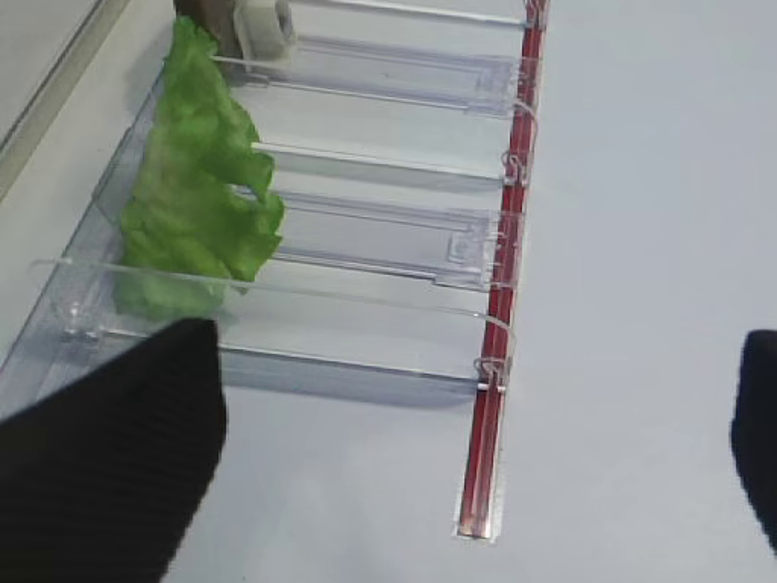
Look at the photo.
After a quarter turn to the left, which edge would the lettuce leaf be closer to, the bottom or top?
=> bottom
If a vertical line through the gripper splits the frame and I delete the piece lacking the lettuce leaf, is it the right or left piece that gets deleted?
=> right
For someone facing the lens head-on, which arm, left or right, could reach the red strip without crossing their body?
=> left
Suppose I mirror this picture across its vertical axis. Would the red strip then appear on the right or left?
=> left
